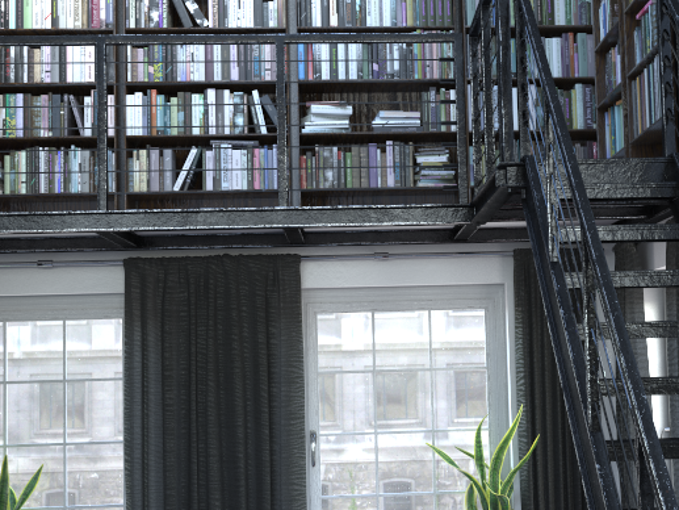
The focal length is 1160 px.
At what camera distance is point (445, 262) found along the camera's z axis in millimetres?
6414

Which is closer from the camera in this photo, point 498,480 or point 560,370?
point 560,370

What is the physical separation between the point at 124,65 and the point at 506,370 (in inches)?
104

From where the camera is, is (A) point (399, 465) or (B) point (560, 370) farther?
(A) point (399, 465)

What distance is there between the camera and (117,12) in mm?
6339

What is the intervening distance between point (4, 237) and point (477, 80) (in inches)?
105

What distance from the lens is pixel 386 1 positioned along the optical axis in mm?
6290

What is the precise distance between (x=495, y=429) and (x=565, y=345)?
2.91m

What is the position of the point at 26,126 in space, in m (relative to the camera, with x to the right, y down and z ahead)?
(-1.62, -0.67, 6.25)

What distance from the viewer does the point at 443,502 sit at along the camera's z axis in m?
6.43

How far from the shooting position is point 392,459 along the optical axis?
6460mm

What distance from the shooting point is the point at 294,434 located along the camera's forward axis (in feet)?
20.5

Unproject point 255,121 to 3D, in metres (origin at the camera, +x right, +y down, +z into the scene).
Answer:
(-0.44, -0.70, 6.23)

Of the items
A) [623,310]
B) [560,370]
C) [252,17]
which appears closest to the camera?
[560,370]

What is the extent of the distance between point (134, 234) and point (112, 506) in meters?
1.49

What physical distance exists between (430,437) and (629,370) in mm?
3783

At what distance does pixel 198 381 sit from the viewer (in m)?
6.29

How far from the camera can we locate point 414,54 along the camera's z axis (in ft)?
20.5

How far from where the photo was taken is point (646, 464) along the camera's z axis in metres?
2.64

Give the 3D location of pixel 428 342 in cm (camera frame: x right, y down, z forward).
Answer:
(50, 49, 652)

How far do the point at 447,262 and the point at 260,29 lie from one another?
1.60 meters

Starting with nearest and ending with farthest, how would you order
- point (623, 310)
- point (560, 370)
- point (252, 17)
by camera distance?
point (560, 370)
point (623, 310)
point (252, 17)
